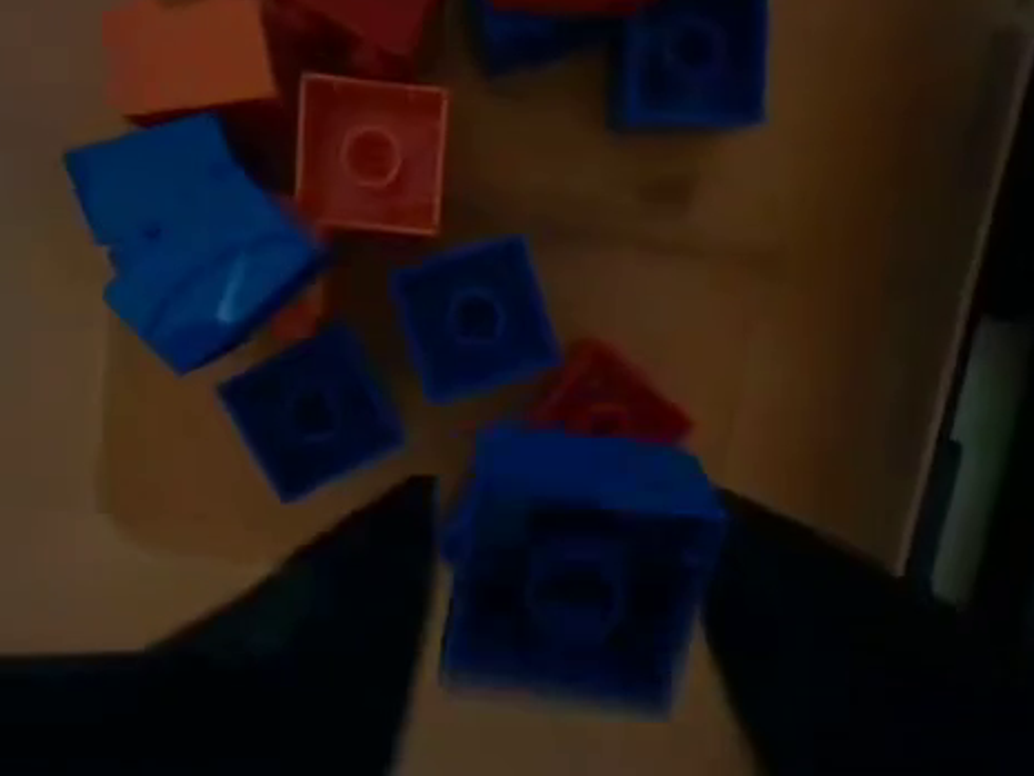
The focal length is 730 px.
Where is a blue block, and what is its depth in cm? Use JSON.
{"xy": [574, 559], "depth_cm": 9.5}
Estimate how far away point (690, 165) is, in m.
0.184
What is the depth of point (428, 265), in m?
0.162
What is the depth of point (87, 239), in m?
0.176
